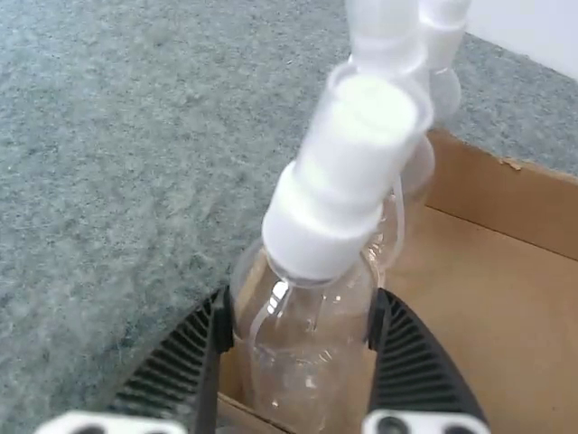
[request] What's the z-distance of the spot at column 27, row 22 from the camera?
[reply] 368 millimeters
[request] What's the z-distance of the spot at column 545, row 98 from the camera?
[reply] 344 millimeters
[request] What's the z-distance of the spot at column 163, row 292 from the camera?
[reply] 226 millimeters
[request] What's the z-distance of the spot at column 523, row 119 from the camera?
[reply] 334 millimeters
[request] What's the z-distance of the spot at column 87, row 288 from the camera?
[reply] 228 millimeters
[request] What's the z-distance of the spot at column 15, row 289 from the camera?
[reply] 228 millimeters
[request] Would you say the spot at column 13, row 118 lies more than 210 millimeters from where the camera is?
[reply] yes
